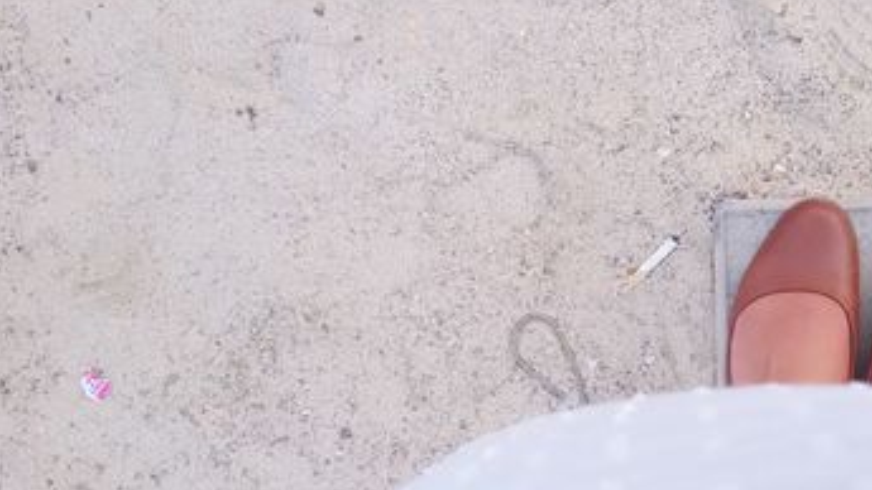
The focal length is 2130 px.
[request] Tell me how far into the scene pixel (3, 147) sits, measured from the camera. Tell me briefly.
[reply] It's roughly 1.47 m from the lens.
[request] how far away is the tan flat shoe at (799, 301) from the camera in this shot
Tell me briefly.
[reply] Maybe 1.43 m.
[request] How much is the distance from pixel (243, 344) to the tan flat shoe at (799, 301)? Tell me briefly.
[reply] About 0.38 m, straight-line.
